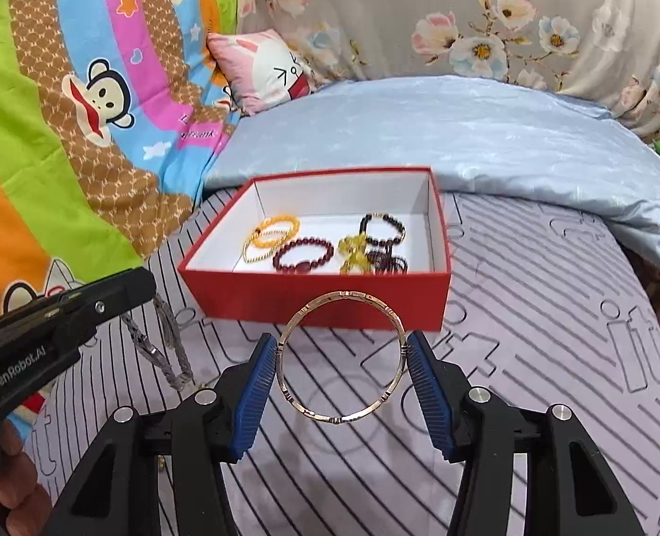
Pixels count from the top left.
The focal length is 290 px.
When you look at this picture and think about how far things are from the camera, which would you say is nearer, the light blue quilt near (483, 137) or the spot at pixel (321, 371)?
(a) the spot at pixel (321, 371)
(b) the light blue quilt near (483, 137)
a

distance camera the grey striped mat near (530, 375)
(a) 0.420 meters
(b) 0.178 meters
(c) 0.274 meters
b

How far apart, point to point, are the light blue quilt near (483, 137) and the grey striped mat near (530, 375)?
(a) 0.455 meters
(b) 0.273 meters
(c) 0.759 meters
(d) 1.265 meters
a

From where the camera stands, is the pink cushion near (264, 66) or the red box near (289, 292) closer?
(a) the pink cushion
(b) the red box
b

Need depth of the spot at pixel (554, 301) from the camera.
(a) 0.220 meters
(b) 0.106 meters
a

